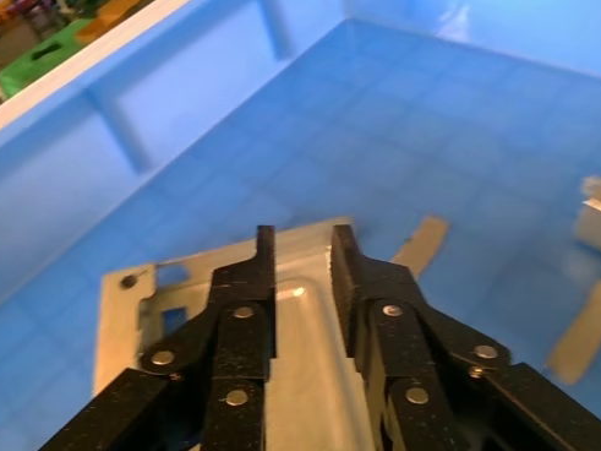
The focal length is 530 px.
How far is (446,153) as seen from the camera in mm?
252

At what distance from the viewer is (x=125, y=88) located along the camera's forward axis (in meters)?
0.250

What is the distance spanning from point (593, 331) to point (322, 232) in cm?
10.3

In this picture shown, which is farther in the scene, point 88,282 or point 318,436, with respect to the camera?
point 88,282

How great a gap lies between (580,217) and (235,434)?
167 mm

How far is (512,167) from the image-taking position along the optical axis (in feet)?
0.785

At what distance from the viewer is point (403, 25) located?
0.321 metres

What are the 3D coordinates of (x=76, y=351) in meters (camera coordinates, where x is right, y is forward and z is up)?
(-0.095, 0.220, -0.053)

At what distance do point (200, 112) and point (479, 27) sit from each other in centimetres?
15.5

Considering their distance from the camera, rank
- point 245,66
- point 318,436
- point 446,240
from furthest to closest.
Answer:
point 245,66 → point 446,240 → point 318,436

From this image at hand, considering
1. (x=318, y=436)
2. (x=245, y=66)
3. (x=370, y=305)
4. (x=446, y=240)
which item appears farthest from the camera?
(x=245, y=66)

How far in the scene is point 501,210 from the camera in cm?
22.6

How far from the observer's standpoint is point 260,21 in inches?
11.54

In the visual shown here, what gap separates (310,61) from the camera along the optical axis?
0.322m

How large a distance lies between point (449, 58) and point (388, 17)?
5.2 centimetres

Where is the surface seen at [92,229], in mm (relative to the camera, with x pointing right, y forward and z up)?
(-106, 265, -2)

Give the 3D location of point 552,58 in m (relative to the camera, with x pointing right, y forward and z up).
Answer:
(0.125, 0.272, 0.083)

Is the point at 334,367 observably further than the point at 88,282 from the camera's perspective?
No

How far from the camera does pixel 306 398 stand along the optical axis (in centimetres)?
18.7

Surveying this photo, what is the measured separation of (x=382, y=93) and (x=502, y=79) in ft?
0.197

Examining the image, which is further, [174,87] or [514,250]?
[174,87]

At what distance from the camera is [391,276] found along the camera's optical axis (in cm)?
13.7
